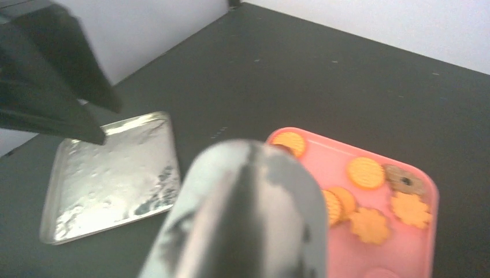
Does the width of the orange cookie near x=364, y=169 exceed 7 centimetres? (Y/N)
N

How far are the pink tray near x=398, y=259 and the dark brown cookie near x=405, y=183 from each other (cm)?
9.6 centimetres

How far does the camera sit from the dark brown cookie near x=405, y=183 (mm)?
316 millimetres

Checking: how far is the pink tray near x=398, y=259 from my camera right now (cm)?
26.7 centimetres

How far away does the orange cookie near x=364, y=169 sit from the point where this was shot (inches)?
12.8 inches

